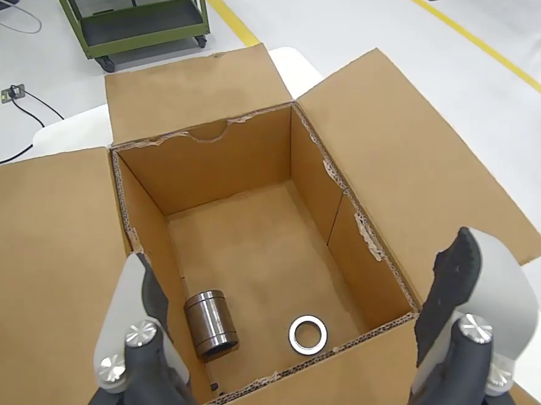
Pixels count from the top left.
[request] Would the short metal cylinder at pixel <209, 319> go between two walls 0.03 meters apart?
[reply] Nope.
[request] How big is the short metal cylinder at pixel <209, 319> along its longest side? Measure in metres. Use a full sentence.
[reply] The real-world length of the short metal cylinder at pixel <209, 319> comes to approximately 0.083 meters.
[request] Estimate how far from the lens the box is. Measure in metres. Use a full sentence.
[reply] The depth of the box is 0.403 meters.
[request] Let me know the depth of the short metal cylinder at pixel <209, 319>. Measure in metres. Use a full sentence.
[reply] The short metal cylinder at pixel <209, 319> is at a depth of 0.359 meters.
